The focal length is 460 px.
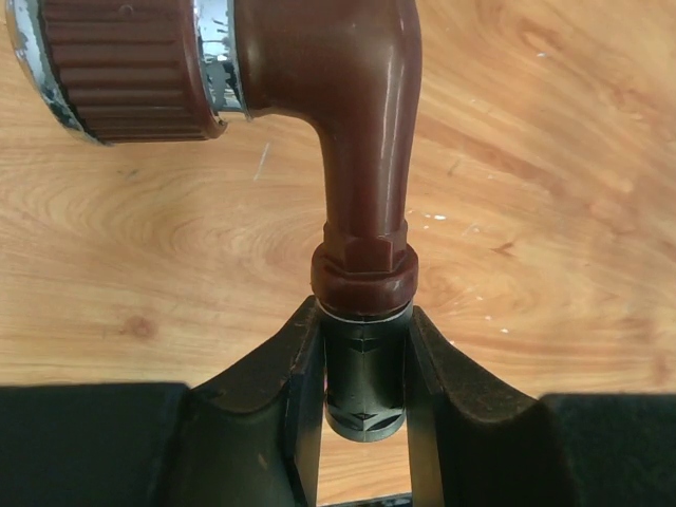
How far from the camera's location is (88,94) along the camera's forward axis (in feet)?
0.261

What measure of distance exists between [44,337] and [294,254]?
0.412ft

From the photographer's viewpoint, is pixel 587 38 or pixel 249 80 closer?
pixel 249 80

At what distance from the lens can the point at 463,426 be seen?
0.174ft

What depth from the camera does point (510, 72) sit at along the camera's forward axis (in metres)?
0.323

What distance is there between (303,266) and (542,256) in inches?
8.73

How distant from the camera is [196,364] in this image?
0.821 ft

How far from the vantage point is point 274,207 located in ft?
0.839

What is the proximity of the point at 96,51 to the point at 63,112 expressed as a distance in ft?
0.043

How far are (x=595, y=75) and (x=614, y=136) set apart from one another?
0.063 meters

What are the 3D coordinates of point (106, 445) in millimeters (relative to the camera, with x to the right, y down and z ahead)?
(-16, 14, 33)

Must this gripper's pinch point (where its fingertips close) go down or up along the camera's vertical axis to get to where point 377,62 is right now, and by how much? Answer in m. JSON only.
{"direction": "up", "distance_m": 0.054}

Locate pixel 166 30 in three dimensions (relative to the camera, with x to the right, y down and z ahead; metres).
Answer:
(-0.028, -0.036, 0.075)

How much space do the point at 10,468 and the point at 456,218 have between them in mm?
312

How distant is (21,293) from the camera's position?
207 mm

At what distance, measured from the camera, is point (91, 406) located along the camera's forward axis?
0.035 m

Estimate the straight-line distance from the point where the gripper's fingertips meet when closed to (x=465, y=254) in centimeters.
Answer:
20.4

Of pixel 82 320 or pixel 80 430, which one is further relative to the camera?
pixel 82 320

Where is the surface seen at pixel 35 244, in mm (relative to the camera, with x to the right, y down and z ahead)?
(-131, -4, 206)

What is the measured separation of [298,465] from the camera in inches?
3.02

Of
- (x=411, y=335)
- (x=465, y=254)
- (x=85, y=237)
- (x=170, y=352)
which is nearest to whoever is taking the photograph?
(x=411, y=335)

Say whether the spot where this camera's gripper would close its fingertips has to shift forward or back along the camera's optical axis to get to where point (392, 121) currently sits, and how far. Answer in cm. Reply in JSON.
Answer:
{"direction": "back", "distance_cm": 6.0}

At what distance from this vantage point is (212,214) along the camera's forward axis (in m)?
0.240

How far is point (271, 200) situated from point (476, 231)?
6.37 inches

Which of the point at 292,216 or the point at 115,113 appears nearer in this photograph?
the point at 115,113

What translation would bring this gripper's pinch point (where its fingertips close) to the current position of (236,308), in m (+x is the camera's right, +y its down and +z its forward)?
(-0.065, 0.010, 0.106)

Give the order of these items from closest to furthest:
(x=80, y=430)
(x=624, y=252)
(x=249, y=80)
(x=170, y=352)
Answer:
1. (x=80, y=430)
2. (x=249, y=80)
3. (x=170, y=352)
4. (x=624, y=252)
